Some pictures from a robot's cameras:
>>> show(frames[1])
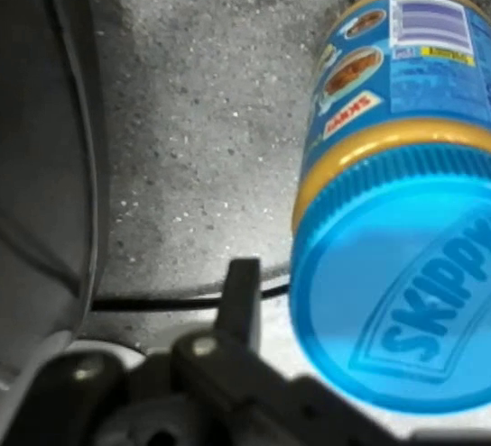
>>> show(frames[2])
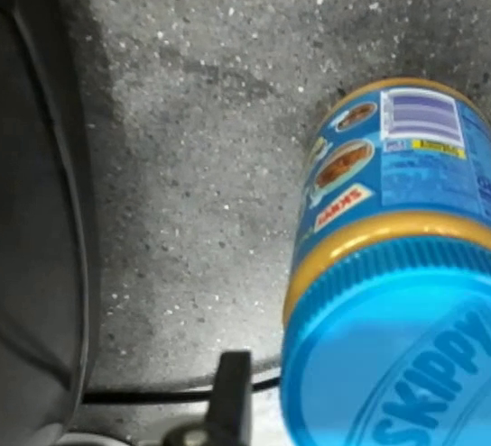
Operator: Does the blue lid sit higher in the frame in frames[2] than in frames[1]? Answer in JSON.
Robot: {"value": "no"}
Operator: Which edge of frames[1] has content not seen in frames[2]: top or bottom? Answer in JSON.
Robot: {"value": "bottom"}
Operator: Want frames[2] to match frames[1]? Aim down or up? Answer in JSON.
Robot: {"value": "down"}
